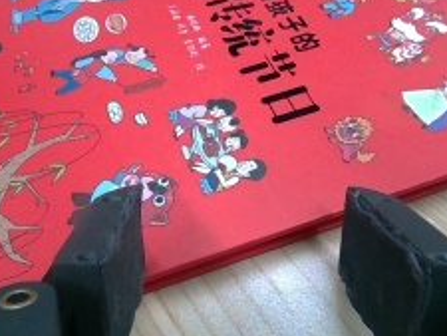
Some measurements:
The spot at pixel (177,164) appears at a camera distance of 0.127 metres.
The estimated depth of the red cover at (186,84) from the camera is 0.147 metres.
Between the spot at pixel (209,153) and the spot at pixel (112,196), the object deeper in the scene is the spot at pixel (209,153).
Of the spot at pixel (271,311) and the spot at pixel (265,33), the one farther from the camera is the spot at pixel (265,33).
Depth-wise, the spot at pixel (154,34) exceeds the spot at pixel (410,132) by 0.036 metres.
